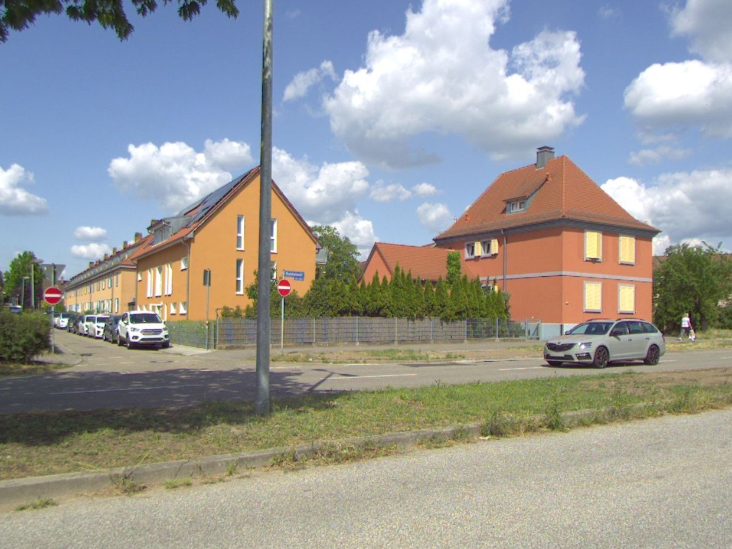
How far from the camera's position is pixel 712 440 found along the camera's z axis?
6.77 metres

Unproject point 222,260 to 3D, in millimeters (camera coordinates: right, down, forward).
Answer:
(-9526, -899, 37964)

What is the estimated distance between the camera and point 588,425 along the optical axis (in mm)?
7397

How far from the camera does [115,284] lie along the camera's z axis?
5873 centimetres

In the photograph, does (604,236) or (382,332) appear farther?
(604,236)

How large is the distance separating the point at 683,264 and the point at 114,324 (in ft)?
125

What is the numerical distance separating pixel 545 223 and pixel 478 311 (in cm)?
632

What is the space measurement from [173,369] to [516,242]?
24664mm

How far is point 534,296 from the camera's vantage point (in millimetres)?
33337

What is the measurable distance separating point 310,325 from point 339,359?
7.26 meters

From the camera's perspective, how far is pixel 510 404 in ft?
26.1

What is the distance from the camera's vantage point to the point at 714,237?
144ft

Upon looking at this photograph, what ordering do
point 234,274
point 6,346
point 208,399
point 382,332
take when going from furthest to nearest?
point 234,274, point 382,332, point 6,346, point 208,399

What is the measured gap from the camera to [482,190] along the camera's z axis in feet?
135

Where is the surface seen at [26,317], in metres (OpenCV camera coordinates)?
(-9.65, 1.17, 15.85)

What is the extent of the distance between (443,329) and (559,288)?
287 inches

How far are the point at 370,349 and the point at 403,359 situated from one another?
2364mm

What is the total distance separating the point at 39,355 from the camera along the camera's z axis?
17260 millimetres

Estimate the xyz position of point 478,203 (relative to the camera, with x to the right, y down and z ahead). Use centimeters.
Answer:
(750, -457, 4011)

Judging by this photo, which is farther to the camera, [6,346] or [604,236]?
[604,236]

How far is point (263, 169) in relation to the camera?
7621mm

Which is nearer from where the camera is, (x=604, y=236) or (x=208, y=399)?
(x=208, y=399)

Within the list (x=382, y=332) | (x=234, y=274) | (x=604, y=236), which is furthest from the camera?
(x=234, y=274)
